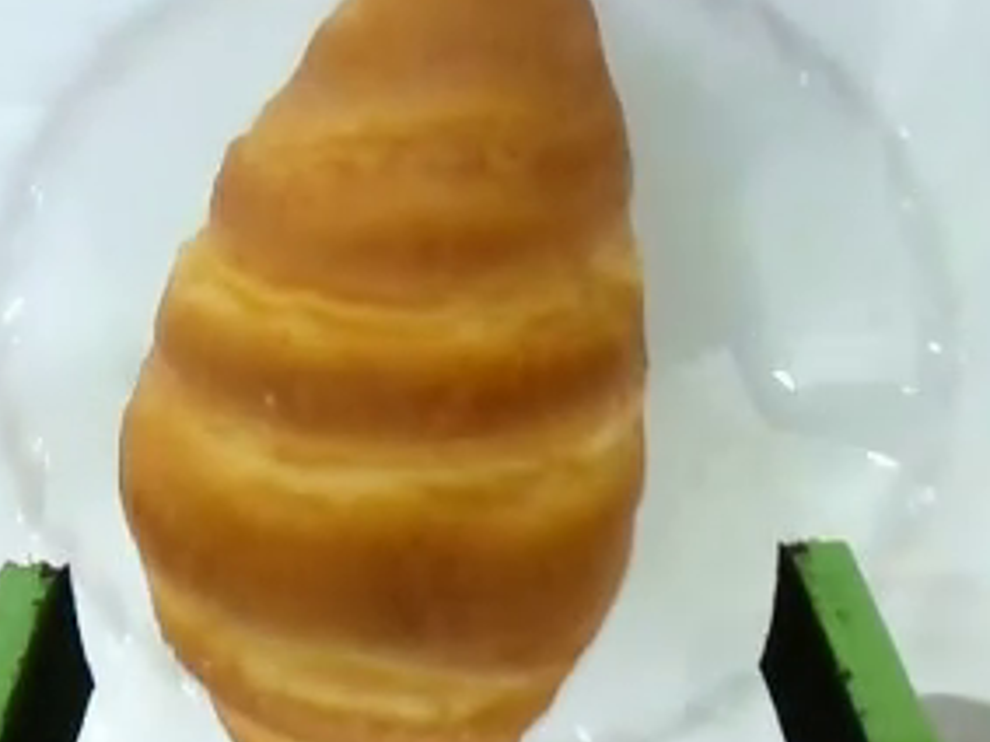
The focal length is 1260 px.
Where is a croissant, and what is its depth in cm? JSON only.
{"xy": [383, 421], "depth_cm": 14.2}
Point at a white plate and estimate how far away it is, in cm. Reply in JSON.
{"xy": [918, 152], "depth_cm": 15.5}
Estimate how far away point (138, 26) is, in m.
0.162
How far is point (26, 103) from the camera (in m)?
0.168
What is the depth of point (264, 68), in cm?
16.4
